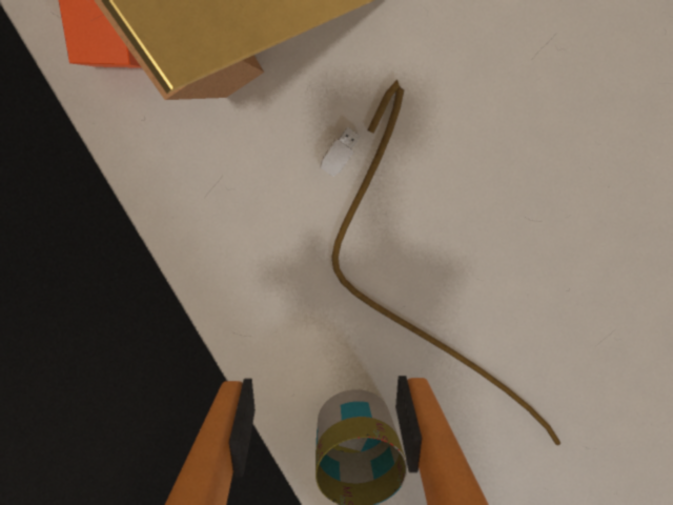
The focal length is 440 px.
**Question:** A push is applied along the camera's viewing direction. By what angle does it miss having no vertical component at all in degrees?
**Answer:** Roughly 70°.

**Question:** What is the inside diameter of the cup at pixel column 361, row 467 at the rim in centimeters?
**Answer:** Roughly 7.6 centimetres.

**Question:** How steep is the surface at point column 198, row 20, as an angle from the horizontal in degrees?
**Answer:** Roughly 54°.

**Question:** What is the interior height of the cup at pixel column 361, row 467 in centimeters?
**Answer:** Roughly 5.9 centimetres.

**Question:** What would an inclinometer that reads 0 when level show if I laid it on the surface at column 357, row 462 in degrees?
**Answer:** Roughly 86°.

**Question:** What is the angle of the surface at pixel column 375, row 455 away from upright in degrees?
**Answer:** Roughly 4°.

